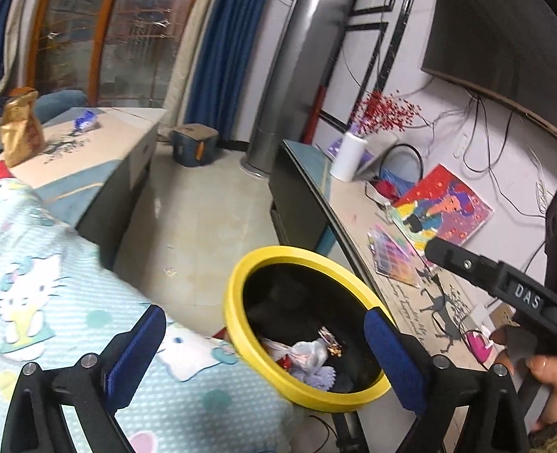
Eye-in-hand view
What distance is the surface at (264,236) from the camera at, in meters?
I'd estimate 1.270 meters.

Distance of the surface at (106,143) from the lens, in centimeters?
Approximately 73.7 centimeters.

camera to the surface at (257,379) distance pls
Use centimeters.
It's about 18.6 centimeters away.

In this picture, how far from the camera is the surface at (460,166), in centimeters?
Close to 68.0 centimeters.

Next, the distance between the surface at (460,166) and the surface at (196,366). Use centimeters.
Around 93.8 centimeters.

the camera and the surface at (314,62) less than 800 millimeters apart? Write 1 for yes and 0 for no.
0

